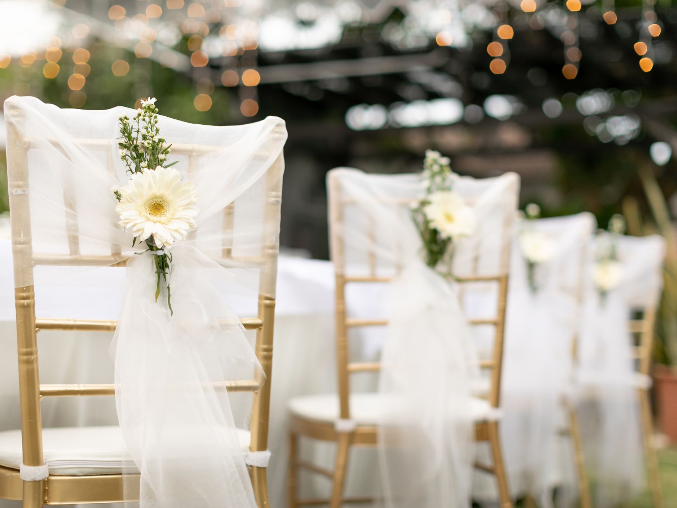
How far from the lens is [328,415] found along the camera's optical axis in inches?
73.4

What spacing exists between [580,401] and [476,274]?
3.46ft

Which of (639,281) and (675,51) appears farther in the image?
(675,51)

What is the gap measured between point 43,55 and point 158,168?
19.5ft

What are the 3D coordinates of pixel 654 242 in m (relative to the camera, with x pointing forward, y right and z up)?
(3.19, 1.38, 0.05)

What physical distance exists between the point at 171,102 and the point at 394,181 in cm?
498

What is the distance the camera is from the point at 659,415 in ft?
14.4

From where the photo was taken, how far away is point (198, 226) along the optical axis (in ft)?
4.31

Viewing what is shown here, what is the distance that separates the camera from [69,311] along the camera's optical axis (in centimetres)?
157

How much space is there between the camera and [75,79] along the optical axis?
6.62 meters

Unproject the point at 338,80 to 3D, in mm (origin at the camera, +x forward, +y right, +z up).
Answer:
(7574, 4, 1791)

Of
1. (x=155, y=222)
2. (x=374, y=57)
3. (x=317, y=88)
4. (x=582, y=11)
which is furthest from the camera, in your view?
(x=317, y=88)

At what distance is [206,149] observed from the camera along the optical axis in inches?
51.7

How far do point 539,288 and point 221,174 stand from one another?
1738 millimetres

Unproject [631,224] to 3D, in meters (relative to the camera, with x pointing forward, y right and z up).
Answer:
(4.95, 1.98, 0.20)

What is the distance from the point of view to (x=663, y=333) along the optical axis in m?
4.26

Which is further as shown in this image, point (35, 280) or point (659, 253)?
point (659, 253)

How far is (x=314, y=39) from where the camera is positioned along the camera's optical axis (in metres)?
6.55

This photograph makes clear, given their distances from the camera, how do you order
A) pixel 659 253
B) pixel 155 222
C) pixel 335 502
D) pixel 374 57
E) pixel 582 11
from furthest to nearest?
pixel 374 57
pixel 582 11
pixel 659 253
pixel 335 502
pixel 155 222

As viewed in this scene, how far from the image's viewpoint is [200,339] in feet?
4.22

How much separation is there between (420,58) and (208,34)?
6.36 ft

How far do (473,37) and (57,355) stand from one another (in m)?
5.17
